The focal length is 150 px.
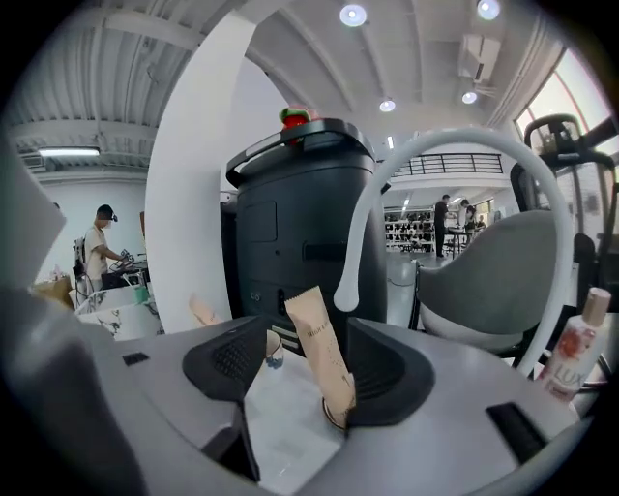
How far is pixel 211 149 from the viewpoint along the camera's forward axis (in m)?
0.399

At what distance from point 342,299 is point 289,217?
0.279 meters

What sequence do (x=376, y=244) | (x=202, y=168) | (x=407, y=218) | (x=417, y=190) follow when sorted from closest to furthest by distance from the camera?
(x=376, y=244) < (x=202, y=168) < (x=417, y=190) < (x=407, y=218)

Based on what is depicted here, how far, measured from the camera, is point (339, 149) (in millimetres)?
328

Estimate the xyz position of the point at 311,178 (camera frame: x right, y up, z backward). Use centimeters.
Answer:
(0.8, 17.4, -35.4)

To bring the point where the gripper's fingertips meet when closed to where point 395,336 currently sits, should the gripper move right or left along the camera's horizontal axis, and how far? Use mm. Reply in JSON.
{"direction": "right", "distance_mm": 49}

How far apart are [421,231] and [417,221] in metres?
0.376

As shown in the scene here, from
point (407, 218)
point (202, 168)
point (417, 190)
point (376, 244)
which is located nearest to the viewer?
point (376, 244)

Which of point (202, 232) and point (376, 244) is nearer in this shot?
point (376, 244)

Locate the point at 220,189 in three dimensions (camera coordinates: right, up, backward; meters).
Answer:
(-0.310, 0.200, -0.446)

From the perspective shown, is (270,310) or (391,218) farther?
(391,218)

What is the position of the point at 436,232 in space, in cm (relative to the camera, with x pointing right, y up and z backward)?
(335.3, 37.8, -309.7)

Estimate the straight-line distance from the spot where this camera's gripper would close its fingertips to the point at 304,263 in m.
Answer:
0.270

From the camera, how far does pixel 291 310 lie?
132 millimetres

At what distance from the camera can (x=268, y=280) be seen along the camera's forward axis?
1.432 ft

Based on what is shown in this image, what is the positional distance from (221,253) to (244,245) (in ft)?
0.271

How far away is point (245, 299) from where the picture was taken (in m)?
0.508

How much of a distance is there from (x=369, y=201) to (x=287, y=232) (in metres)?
0.283

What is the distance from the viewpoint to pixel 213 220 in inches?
17.06

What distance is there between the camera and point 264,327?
0.088 meters

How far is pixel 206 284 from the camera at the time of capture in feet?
1.344

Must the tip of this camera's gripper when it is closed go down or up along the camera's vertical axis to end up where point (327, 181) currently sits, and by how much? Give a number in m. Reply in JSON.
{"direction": "up", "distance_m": 0.213}

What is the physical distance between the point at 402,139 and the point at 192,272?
6.547 m

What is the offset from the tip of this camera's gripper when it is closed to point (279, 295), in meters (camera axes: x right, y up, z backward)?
(-0.082, -0.095, -0.314)

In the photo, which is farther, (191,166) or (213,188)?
(213,188)

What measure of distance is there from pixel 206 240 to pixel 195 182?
0.623 feet

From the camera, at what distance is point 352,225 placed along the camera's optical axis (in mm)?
145
